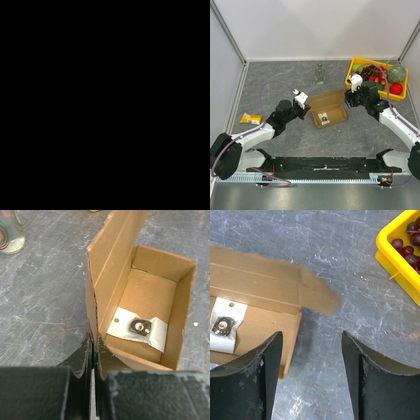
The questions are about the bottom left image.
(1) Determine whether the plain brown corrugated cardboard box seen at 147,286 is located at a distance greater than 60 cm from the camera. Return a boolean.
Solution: false
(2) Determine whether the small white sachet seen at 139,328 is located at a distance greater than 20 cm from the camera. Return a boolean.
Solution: true
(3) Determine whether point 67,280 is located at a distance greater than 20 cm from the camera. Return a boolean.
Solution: true
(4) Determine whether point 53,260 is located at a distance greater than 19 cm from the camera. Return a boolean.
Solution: true
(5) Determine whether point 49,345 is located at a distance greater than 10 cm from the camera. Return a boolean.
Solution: true
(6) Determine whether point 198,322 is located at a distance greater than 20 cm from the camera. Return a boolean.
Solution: true
